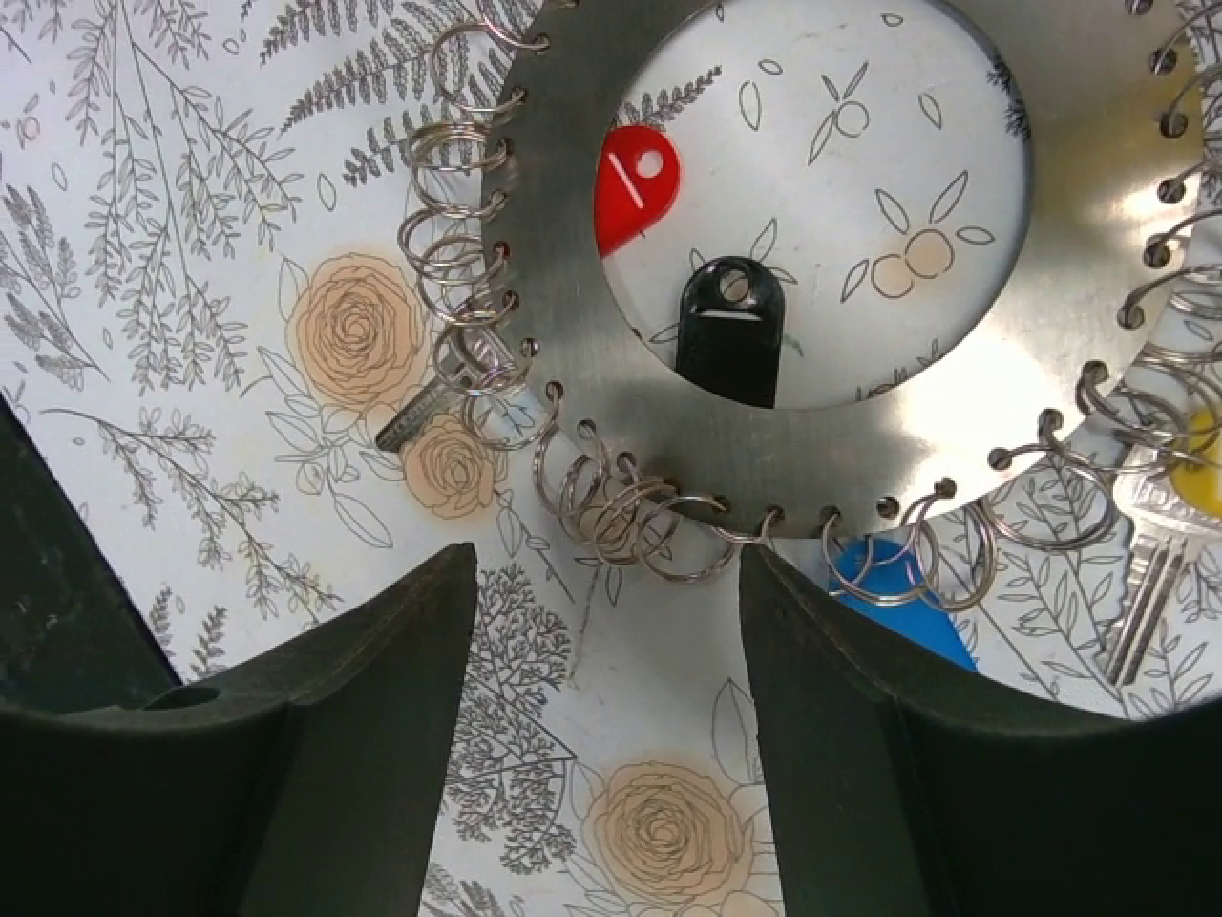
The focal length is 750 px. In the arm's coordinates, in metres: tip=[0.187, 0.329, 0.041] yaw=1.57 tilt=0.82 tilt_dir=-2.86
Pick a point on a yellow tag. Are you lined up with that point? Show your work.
Yellow tag: at (1190, 488)
Spot straight below the gripper: (639, 538)
Gap right in the picture ≈ 0.109 m
Gap up in the picture ≈ 0.016 m
Picture right, in the arm's axes = (cos(yaw), sin(yaw)) = (cos(1.57), sin(1.57)) = (0.001, 1.000)
Picture up, in the arm's axes = (-sin(yaw), cos(yaw)) = (-1.000, 0.001)
Move = gap right × picture right + gap up × picture up = 0.109 × (0.001, 1.000) + 0.016 × (-1.000, 0.001) = (-0.016, 0.109) m
New position = tip + move = (0.187, 0.329) + (-0.016, 0.109) = (0.171, 0.438) m
Length of the move = √((-0.016)² + 0.109²) = 0.110 m
Lined up (within 0.02 m)? 0.110 ≥ 0.02, so no
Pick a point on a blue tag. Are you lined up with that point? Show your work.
Blue tag: at (919, 621)
Spot straight below the gripper: (639, 538)
Gap right in the picture ≈ 0.061 m
Gap up in the picture ≈ -0.013 m
Picture right, in the arm's axes = (cos(yaw), sin(yaw)) = (cos(1.57), sin(1.57)) = (0.001, 1.000)
Picture up, in the arm's axes = (-sin(yaw), cos(yaw)) = (-1.000, 0.001)
Move = gap right × picture right + gap up × picture up = 0.061 × (0.001, 1.000) + (-0.013) × (-1.000, 0.001) = (0.013, 0.061) m
New position = tip + move = (0.187, 0.329) + (0.013, 0.061) = (0.200, 0.390) m
Length of the move = √(0.013² + 0.061²) = 0.062 m
Lined up (within 0.02 m)? 0.062 ≥ 0.02, so no
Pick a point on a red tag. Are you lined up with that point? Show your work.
Red tag: at (638, 167)
Spot straight below the gripper: (639, 538)
Gap right in the picture ≈ 0.001 m
Gap up in the picture ≈ 0.083 m
Picture right, in the arm's axes = (cos(yaw), sin(yaw)) = (cos(1.57), sin(1.57)) = (0.001, 1.000)
Picture up, in the arm's axes = (-sin(yaw), cos(yaw)) = (-1.000, 0.001)
Move = gap right × picture right + gap up × picture up = 0.001 × (0.001, 1.000) + 0.083 × (-1.000, 0.001) = (-0.083, 0.001) m
New position = tip + move = (0.187, 0.329) + (-0.083, 0.001) = (0.104, 0.330) m
Length of the move = √((-0.083)² + 0.001²) = 0.083 m
Lined up (within 0.02 m)? 0.083 ≥ 0.02, so no
